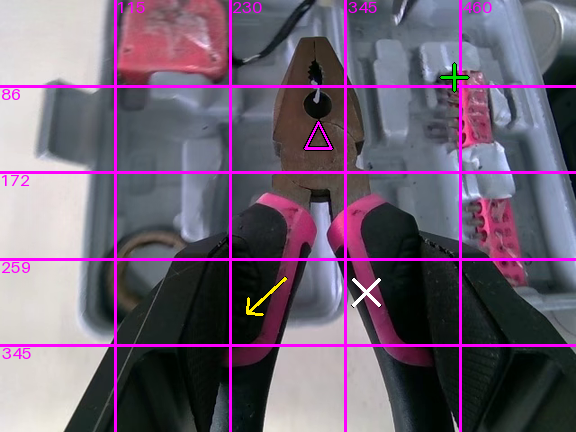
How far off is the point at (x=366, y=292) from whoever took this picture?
Approximately 8 centimetres.
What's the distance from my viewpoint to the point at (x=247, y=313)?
Somewhere near 8 centimetres.
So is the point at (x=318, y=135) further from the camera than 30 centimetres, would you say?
no
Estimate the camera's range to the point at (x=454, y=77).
Roughly 20 centimetres.
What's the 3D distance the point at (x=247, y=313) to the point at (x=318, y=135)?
Best guess: 6 centimetres.
